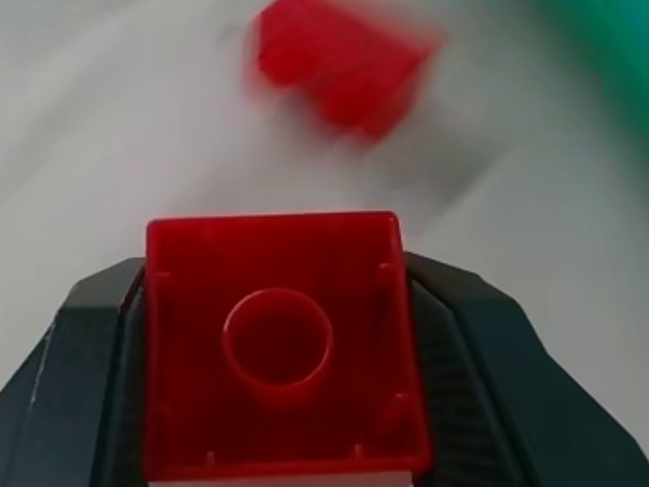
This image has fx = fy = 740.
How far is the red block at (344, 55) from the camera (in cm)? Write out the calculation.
Physical size ≈ 3.5 cm
Endpoints: (265, 9), (415, 97)
Size in pixels = √((415 - 265)² + (97 - 9)²) = 174 px
Depth = focal length × physical size / size in pixels = 740 × 3.5 / 174 = 14.9 cm
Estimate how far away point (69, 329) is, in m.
0.075
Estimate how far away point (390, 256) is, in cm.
8.8
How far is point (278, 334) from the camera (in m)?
0.087
